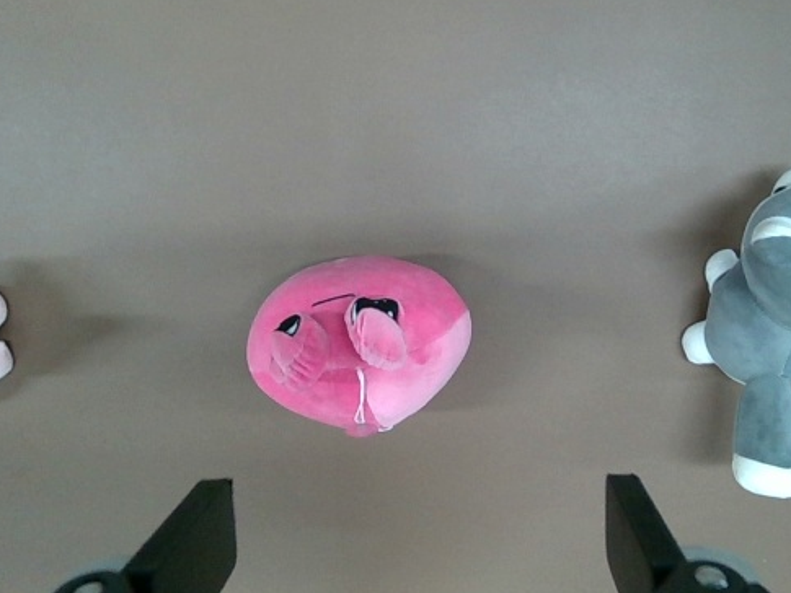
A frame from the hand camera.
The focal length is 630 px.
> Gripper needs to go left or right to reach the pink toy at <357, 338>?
left
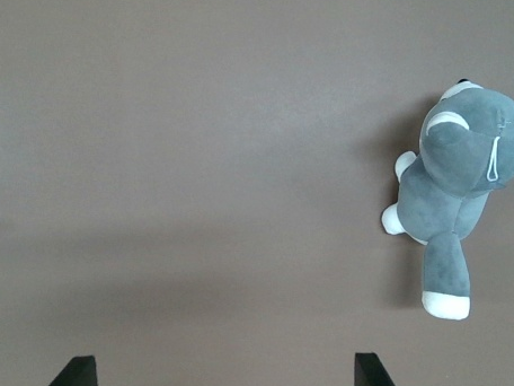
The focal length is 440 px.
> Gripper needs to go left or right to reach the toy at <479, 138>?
right
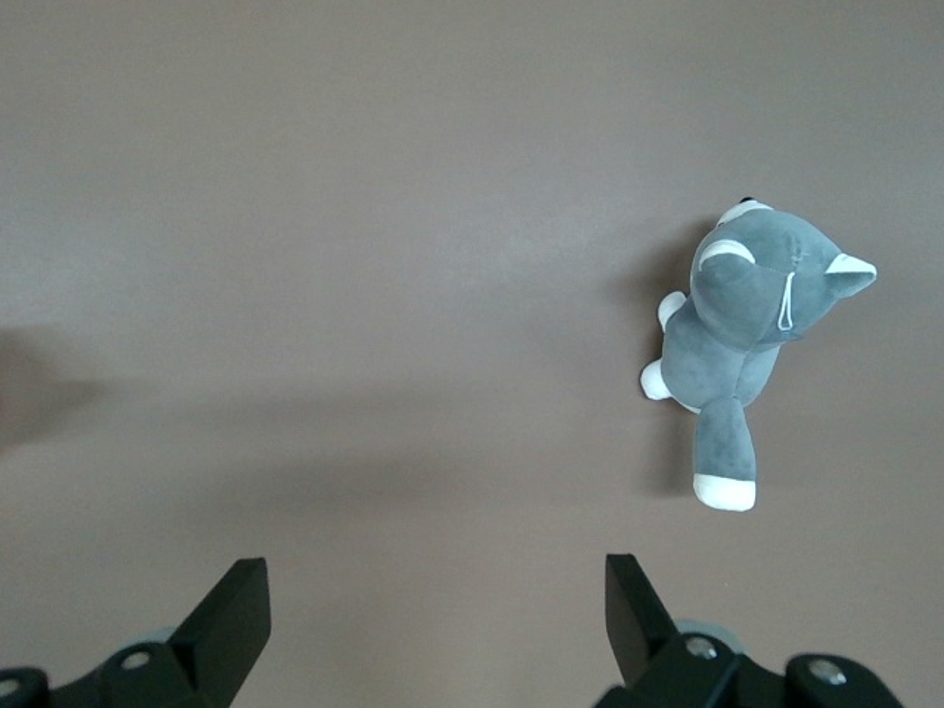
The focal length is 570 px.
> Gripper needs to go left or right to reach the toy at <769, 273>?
right
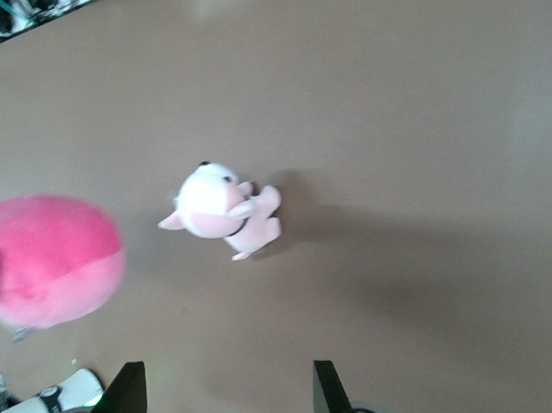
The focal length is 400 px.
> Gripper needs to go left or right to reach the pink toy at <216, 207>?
left
